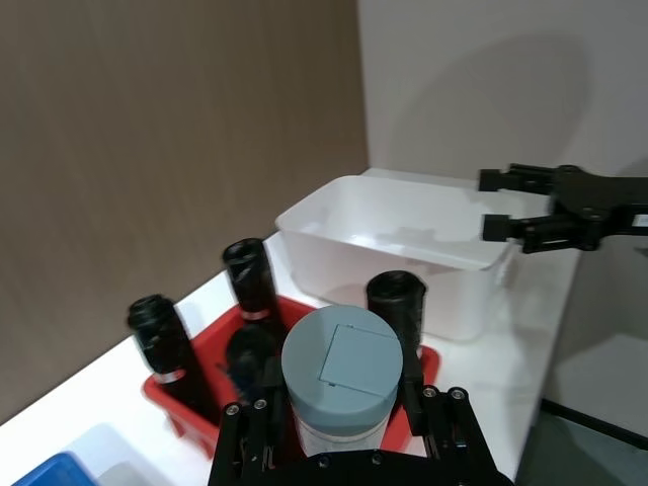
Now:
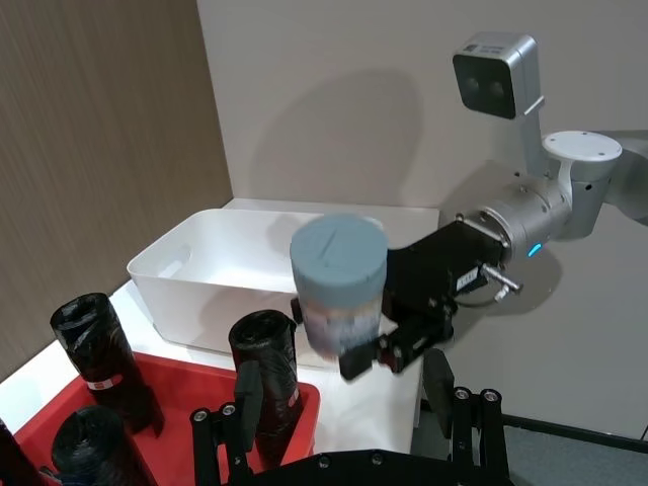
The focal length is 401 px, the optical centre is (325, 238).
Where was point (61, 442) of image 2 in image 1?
[232, 347]
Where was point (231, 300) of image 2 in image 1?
[365, 260]
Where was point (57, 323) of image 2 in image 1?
[227, 258]
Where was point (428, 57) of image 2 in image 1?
[610, 15]
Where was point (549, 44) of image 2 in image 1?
out of view
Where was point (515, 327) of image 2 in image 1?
out of view
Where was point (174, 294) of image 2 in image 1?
[315, 249]
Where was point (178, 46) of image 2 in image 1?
[334, 17]
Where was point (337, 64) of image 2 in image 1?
[494, 29]
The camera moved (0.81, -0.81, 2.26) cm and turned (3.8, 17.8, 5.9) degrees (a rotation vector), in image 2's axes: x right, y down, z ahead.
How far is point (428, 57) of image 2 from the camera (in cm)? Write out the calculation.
Match in image 1: (610, 15)
Lens distortion: small
With the camera's turn undone = (610, 15) rotated by (-3.8, -17.8, -5.9) degrees = (429, 58)
Disparity in x = 429 - 428 = 1 px, too small to triangulate
Depth by eye ≈ 69.4 cm
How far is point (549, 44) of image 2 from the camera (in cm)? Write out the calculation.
Match in image 1: out of view, so can't triangulate
Depth by eye ≈ 63.6 cm
